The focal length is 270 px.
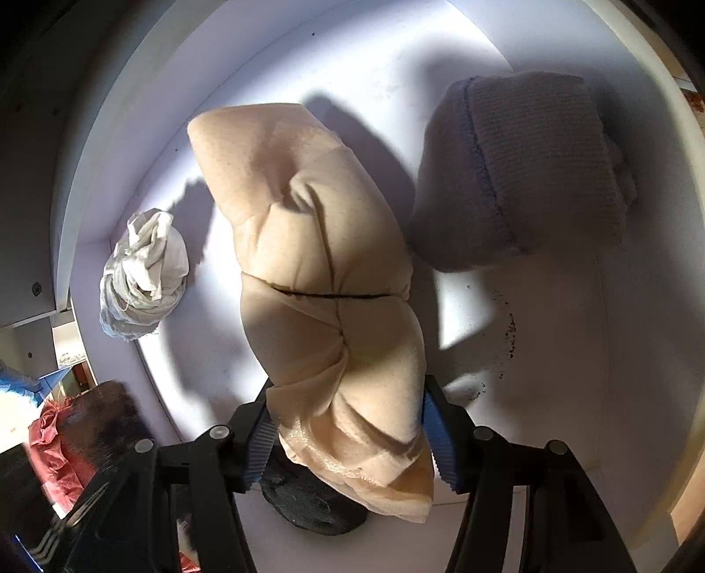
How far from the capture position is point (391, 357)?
0.084 m

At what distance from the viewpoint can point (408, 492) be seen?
89mm

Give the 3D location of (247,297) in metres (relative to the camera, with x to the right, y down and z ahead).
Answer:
(-0.033, -0.003, 0.082)

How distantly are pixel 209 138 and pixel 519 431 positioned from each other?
18.1 cm

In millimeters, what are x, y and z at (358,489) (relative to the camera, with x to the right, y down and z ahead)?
(3, 73, 91)

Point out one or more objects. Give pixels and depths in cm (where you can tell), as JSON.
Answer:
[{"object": "crumpled white cloth", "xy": [146, 273], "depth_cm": 13.0}, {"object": "white drawer", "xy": [110, 132]}, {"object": "beige padded garment", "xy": [317, 273], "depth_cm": 7.9}, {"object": "grey knitted sock roll", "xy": [525, 176]}]

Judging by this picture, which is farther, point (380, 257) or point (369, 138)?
point (369, 138)

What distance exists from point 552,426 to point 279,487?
0.173 m

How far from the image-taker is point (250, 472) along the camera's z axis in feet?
0.206

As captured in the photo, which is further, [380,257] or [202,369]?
[202,369]

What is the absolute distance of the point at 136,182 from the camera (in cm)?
19.6

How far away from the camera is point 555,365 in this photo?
9.6 cm

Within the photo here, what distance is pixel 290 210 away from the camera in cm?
7.3

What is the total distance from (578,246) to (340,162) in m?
0.100

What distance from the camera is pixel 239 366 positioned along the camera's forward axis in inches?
6.98

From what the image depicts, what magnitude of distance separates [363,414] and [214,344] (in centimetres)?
14.5

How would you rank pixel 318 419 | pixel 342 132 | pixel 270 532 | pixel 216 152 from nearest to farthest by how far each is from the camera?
pixel 216 152, pixel 318 419, pixel 342 132, pixel 270 532

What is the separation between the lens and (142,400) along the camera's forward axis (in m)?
0.243
